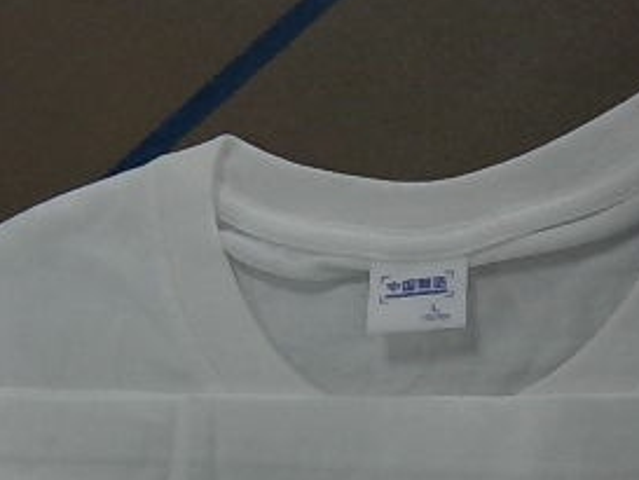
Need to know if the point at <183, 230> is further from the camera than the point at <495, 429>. yes
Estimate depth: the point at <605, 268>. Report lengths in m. The range from the camera to the point at <605, 268> is 0.315m.
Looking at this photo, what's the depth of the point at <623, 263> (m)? The distance between the lens and the point at <623, 263> is 0.314m.
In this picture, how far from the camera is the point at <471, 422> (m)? The point at <471, 422> sits 0.312m from the camera.
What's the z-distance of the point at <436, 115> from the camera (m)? The scene depth at the point at <436, 115> is 0.351m.
